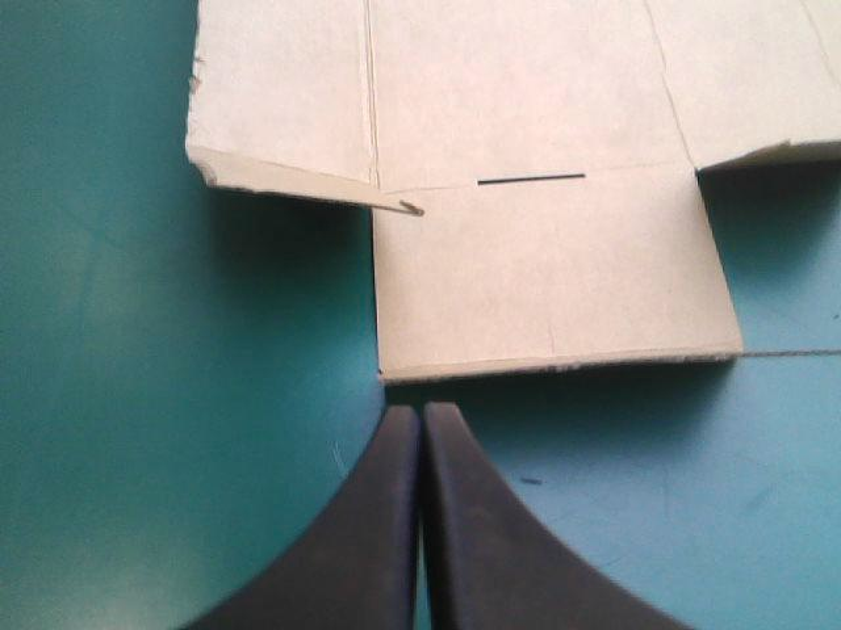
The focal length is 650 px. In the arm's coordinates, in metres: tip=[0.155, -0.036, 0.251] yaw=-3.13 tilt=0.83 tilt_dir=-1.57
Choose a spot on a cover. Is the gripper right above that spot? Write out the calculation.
Cover: at (552, 276)
Going straight down, the gripper lands at: (419, 544)
Gap right in the picture ~ 0.073 m
Gap up in the picture ~ 0.128 m
Picture right, in the arm's axes = (cos(yaw), sin(yaw)) = (cos(-3.13), sin(-3.13)) = (-1.000, -0.012)
Picture up, in the arm's axes = (-sin(yaw), cos(yaw)) = (0.012, -1.000)
Move = gap right * picture right + gap up * picture up = 0.073 * (-1.000, -0.012) + 0.128 * (0.012, -1.000) = (-0.071, -0.129) m
Target = tip + move = (0.155, -0.036) + (-0.071, -0.129) = (0.084, -0.165) m
Distance to move = sqrt((-0.071)**2 + (-0.129)**2) = 0.147 m
Lined up (within 0.02 m)? 0.147 >= 0.02, so no
